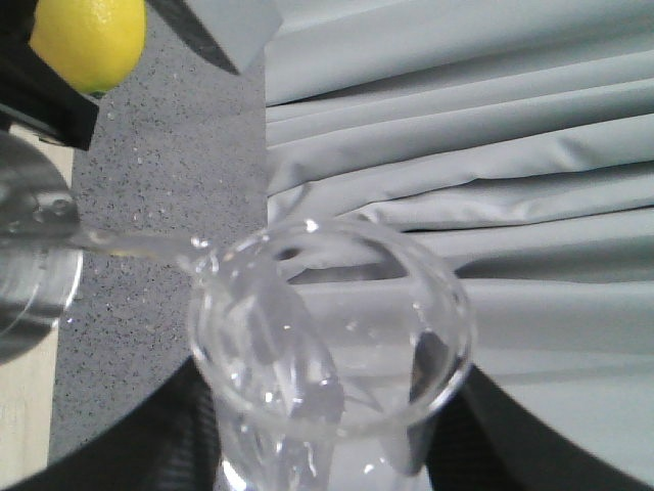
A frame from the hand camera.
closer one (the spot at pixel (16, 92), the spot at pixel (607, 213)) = spot at pixel (16, 92)
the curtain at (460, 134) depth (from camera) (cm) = 56
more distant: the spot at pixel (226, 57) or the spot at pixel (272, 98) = spot at pixel (272, 98)
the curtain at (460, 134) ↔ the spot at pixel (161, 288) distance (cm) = 36
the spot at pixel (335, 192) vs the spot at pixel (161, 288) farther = spot at pixel (335, 192)
